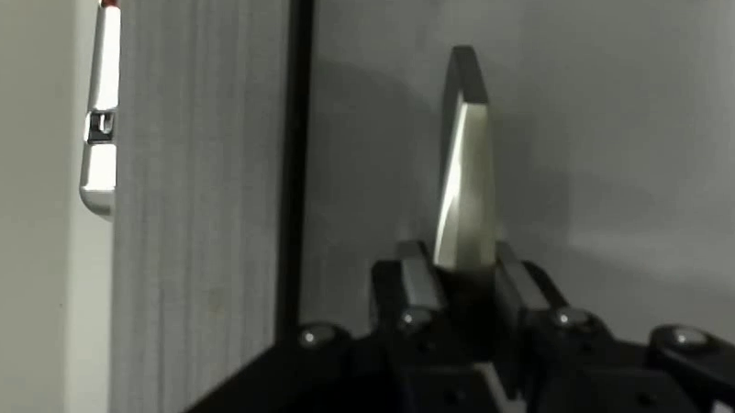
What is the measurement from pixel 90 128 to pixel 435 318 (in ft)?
1.521

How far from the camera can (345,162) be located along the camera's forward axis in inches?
6.46

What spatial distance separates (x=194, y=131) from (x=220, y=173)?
0.011 metres

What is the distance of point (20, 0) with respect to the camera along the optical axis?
0.748m

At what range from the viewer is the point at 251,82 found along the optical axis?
144mm

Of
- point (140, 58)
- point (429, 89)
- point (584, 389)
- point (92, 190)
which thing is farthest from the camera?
point (92, 190)

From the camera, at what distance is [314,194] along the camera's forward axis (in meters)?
0.163

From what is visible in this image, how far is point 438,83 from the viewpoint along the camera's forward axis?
16.4cm

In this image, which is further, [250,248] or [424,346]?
[250,248]

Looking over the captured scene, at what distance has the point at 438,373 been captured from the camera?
0.104 m

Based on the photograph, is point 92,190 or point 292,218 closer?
point 292,218

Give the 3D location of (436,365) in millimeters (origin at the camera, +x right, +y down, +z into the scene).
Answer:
(11, 26, 109)

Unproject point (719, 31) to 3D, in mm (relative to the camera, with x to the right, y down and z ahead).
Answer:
(84, -42, 167)

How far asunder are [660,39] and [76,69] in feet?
2.385

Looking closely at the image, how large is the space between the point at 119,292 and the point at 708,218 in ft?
0.468

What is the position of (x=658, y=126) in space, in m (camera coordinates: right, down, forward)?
(0.071, -0.020, 0.168)

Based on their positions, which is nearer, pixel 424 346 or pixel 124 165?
pixel 424 346

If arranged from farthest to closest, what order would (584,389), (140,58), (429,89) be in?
(429,89) → (140,58) → (584,389)

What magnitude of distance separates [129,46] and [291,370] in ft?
0.260

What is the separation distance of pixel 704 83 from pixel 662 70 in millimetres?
11

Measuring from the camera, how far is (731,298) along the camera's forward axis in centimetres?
17.6

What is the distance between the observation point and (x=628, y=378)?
0.346 feet

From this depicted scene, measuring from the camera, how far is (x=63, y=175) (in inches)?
30.20
